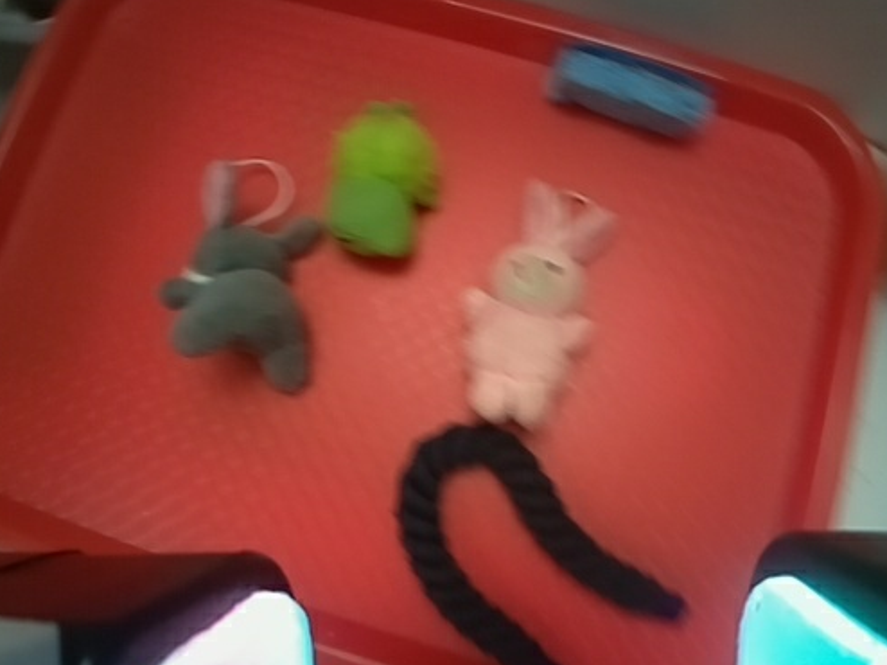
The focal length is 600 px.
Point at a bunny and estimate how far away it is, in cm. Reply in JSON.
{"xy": [526, 328], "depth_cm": 23.3}
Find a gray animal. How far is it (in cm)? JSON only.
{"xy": [232, 301], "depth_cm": 21.7}
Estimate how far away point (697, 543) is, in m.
0.25
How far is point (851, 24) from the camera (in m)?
0.24
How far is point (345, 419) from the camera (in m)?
0.26
